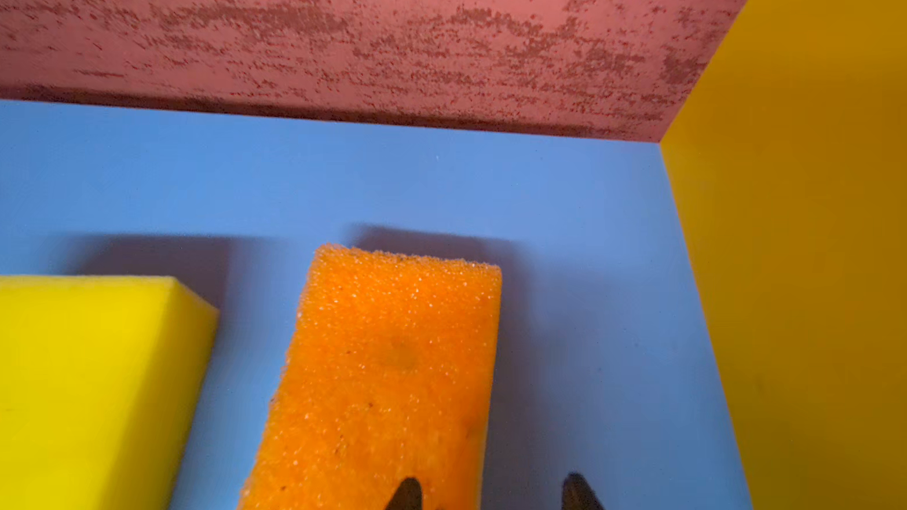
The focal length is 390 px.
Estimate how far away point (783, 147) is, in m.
0.128
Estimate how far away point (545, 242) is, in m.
0.172
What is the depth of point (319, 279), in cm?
13.2
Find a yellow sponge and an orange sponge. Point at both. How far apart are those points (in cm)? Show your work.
Yellow sponge: at (73, 360), depth ≈ 10.8 cm
Orange sponge: at (379, 411), depth ≈ 11.5 cm
Gap in the image plane ≈ 8.4 cm
Depth gap = 11.5 - 10.8 = 0.7 cm
Distance = √(gap in the image plane² + depth gap²) = √(8.4² + 0.7²) = 8.4 cm
